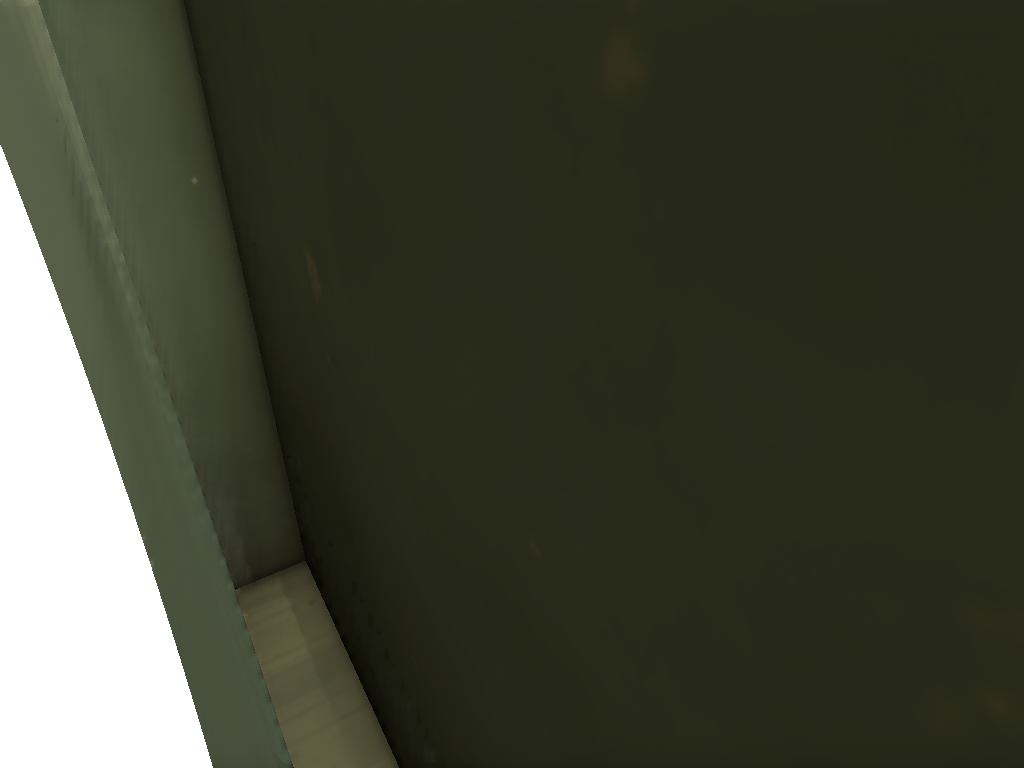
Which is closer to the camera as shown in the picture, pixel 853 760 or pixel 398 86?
pixel 853 760

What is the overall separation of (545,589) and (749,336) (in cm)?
14.7

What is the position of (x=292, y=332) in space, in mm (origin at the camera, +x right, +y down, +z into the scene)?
(-181, -43, 514)

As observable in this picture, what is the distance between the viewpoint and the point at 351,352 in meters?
0.375

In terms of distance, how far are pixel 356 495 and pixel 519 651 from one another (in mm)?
240

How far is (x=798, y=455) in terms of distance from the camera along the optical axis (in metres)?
0.120

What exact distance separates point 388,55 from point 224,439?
0.628 metres

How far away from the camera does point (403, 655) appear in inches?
19.73

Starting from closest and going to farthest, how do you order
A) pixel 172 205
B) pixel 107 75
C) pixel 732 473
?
pixel 732 473 < pixel 107 75 < pixel 172 205

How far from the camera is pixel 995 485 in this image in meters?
0.092

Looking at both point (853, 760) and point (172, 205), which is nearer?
point (853, 760)

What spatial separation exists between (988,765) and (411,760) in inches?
24.50

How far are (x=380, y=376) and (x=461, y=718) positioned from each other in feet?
0.755

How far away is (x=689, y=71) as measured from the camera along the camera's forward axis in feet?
0.382

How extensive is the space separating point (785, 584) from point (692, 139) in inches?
3.68

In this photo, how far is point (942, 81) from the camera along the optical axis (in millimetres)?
83

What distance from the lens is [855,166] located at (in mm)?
96

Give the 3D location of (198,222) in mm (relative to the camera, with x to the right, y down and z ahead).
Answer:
(-303, -156, 603)

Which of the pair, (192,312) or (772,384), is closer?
(772,384)

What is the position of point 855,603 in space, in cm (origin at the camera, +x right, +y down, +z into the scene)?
(6.5, 4.2, 11.8)

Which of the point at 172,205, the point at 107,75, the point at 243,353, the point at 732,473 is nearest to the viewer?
the point at 732,473

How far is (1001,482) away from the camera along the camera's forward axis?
0.298ft

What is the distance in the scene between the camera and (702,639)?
16.2cm
